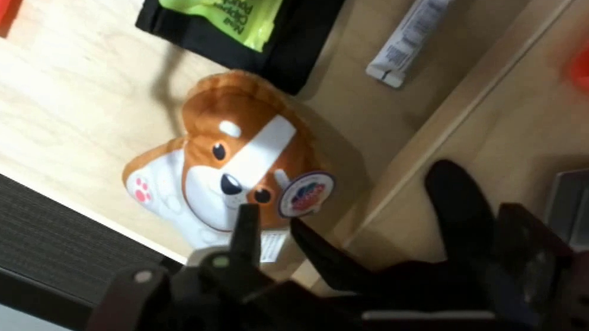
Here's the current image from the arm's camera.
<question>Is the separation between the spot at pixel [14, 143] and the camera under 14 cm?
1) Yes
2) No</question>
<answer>2)</answer>
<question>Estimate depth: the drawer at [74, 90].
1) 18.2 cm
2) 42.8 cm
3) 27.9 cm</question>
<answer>3)</answer>
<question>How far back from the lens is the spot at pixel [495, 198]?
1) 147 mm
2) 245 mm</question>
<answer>2)</answer>
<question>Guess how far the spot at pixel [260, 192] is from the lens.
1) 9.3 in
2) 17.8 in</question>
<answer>1)</answer>
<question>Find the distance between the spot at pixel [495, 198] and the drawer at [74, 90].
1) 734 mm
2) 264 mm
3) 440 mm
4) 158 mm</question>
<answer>2)</answer>
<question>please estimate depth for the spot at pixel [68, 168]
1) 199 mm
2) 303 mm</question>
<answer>2)</answer>
